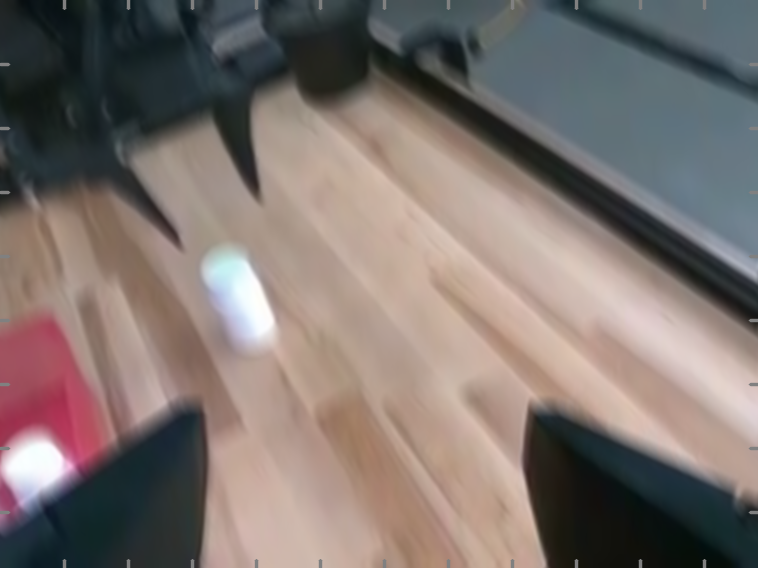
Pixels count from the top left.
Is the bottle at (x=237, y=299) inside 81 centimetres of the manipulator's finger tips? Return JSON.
{"answer": true}
